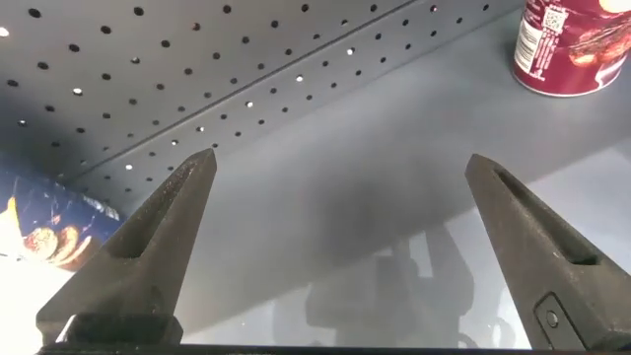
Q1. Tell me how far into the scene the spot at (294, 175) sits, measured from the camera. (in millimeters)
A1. 273 millimeters

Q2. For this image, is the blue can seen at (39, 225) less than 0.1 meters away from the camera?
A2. No

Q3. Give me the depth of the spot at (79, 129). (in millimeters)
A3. 249 millimeters

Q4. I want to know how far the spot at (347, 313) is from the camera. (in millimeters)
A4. 204 millimeters

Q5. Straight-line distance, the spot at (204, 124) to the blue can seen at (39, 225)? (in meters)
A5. 0.139 meters

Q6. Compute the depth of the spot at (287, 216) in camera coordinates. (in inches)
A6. 10.0 inches

